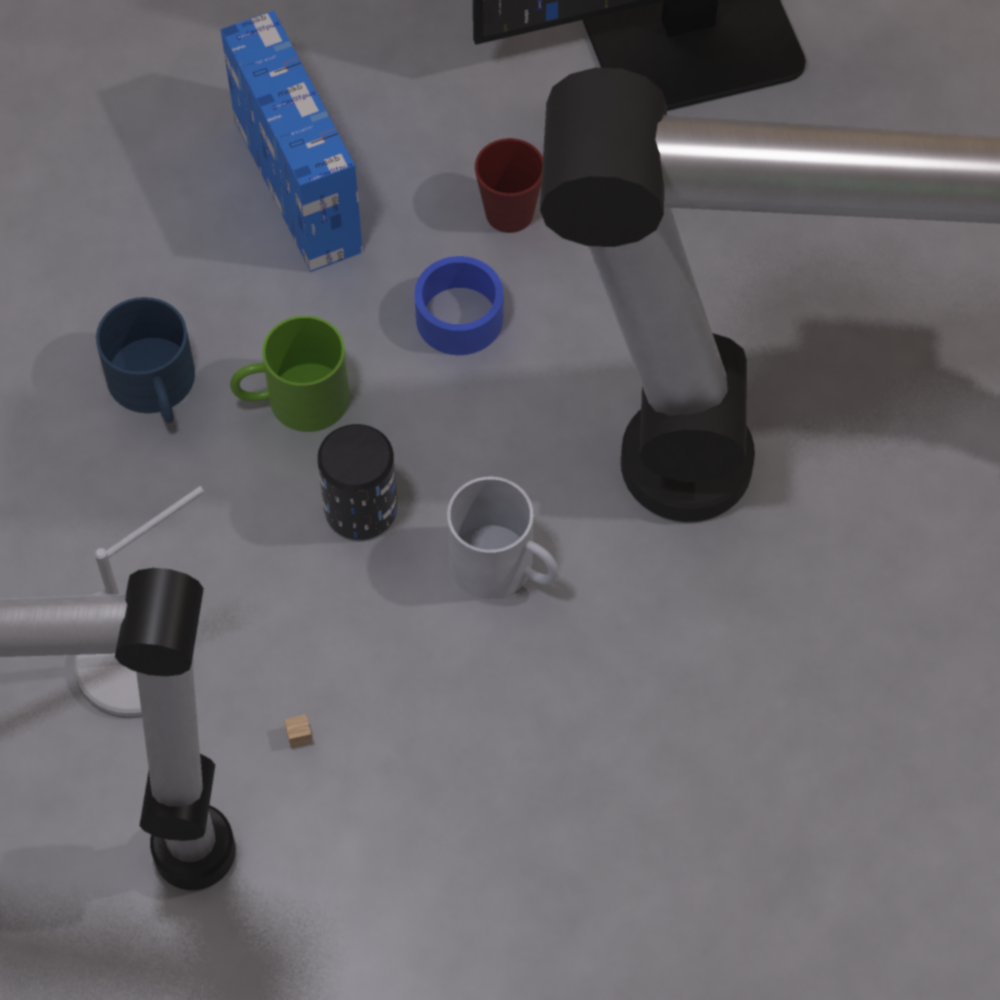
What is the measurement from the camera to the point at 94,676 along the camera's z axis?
242.8 cm

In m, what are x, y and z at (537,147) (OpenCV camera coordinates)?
(0.041, -0.383, 2.744)

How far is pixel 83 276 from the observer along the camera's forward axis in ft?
8.743

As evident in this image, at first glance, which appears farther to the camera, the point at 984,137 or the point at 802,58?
the point at 802,58

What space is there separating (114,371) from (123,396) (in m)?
0.045

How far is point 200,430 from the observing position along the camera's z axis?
8.448 ft

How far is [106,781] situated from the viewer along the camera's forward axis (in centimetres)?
239.2

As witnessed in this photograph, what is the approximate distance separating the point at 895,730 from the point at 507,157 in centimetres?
73.4

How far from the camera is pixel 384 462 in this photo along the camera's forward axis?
2431mm

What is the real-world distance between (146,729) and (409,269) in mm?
765

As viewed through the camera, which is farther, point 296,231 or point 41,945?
point 296,231

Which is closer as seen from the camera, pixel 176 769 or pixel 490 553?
pixel 176 769

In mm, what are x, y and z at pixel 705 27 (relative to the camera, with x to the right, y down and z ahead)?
(229, -526, 2807)

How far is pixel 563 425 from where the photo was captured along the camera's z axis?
2577mm

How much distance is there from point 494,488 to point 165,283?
461 millimetres

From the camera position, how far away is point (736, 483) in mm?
2505

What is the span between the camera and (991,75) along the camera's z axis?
2.790 m
